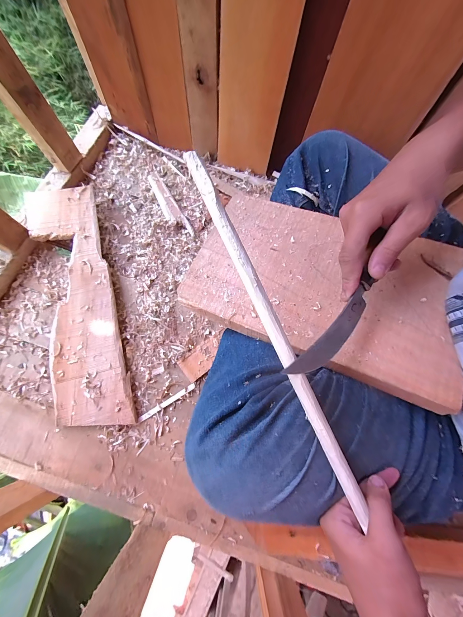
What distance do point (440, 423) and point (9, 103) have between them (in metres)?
0.760

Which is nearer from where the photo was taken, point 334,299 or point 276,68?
point 334,299

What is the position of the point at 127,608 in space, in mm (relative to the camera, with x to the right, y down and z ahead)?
(-106, 305, 258)

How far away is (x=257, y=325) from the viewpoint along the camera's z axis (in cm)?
29.4

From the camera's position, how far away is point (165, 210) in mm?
539

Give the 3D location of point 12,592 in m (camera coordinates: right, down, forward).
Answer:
(-0.566, 0.735, 0.654)

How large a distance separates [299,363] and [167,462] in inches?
13.47

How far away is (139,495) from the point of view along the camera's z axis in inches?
15.85

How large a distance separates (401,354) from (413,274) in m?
0.104

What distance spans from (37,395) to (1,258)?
0.260 m

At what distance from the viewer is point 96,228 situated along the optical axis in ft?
1.642

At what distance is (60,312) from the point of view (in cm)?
45.3

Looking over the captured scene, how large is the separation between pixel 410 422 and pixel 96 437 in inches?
17.90

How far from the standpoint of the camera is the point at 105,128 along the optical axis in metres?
0.577

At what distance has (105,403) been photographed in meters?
0.424

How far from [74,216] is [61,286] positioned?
142mm

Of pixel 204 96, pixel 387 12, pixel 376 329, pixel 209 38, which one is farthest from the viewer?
pixel 204 96

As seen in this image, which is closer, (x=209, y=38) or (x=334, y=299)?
(x=334, y=299)

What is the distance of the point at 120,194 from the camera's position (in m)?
0.564

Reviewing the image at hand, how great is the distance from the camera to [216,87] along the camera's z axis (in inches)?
18.46

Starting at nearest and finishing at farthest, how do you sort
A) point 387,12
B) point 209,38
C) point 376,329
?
point 376,329 < point 387,12 < point 209,38

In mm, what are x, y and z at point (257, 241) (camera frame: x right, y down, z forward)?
(35, -92, 347)

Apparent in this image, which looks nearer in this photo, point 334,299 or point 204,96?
point 334,299
